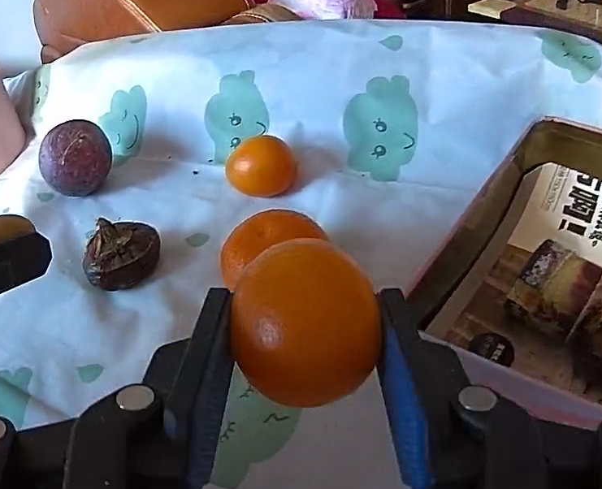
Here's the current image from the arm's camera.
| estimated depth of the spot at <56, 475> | 6.9 cm. |
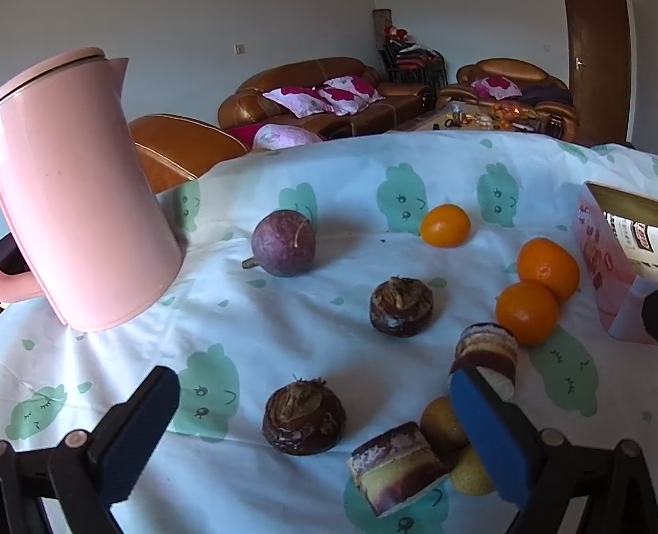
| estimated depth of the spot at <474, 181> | 26.7 cm. |
